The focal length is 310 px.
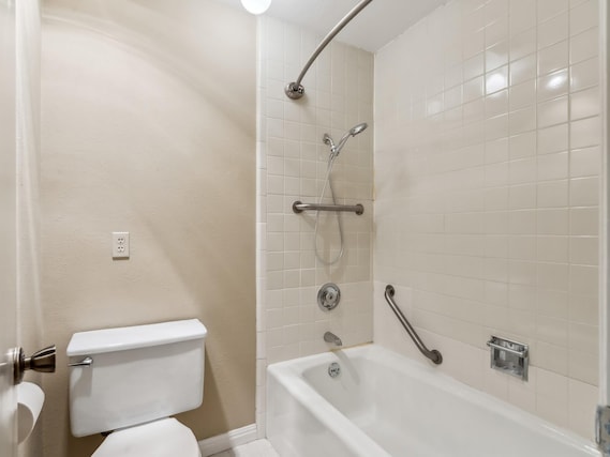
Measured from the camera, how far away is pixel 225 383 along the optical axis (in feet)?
5.23

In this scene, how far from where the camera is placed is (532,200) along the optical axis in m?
1.26

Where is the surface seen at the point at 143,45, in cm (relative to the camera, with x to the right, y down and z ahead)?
(-77, -86, 142)

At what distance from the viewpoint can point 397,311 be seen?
179 centimetres

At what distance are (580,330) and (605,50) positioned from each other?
1.21 m

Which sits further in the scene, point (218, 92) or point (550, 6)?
point (218, 92)

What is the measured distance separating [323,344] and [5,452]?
1548 mm

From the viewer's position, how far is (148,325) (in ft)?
4.54

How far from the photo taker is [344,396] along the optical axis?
179 centimetres

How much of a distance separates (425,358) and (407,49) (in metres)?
1.78

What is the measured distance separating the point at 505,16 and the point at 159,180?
1.72 metres

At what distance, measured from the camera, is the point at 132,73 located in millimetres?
1397

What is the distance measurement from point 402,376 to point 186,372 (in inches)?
44.9

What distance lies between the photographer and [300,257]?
1792mm

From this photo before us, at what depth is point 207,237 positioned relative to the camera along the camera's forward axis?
1563mm

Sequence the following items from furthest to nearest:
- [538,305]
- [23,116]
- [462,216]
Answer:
1. [462,216]
2. [538,305]
3. [23,116]

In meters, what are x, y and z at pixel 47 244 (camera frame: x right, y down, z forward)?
(-1.07, 0.07, 1.24)

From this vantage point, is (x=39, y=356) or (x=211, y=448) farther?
(x=211, y=448)

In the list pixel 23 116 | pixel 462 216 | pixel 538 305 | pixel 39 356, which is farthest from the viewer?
pixel 462 216

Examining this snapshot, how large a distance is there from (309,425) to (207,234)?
3.26 feet

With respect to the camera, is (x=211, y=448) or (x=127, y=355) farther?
(x=211, y=448)

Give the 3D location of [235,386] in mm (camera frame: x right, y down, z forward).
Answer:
(-374, 848, 1620)

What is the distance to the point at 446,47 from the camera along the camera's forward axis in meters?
1.60
